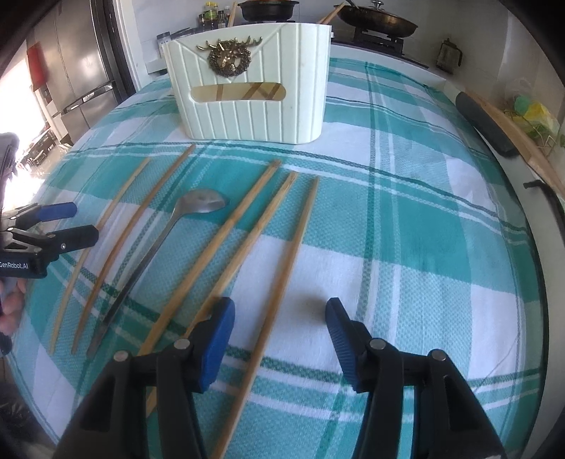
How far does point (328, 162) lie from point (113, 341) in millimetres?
230

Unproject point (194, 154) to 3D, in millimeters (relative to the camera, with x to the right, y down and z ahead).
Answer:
(-89, -94, 201)

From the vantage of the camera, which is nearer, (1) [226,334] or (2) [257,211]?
(1) [226,334]

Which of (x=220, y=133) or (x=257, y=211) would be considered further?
(x=220, y=133)

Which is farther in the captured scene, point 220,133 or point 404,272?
point 220,133

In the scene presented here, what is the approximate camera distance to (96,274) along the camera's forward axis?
5.23 inches

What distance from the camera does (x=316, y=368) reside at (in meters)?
0.105

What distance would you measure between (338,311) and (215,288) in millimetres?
73

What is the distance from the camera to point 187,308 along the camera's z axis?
0.123 metres

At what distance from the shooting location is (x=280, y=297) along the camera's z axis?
126 mm

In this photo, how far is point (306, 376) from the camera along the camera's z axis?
0.336 ft

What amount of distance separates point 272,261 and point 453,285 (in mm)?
139

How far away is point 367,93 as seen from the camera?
0.293m

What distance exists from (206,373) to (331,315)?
0.068 meters

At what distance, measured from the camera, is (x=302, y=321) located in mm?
119

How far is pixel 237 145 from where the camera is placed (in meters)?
0.204

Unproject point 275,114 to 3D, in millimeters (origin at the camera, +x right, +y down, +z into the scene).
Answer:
(-3, -120, 176)
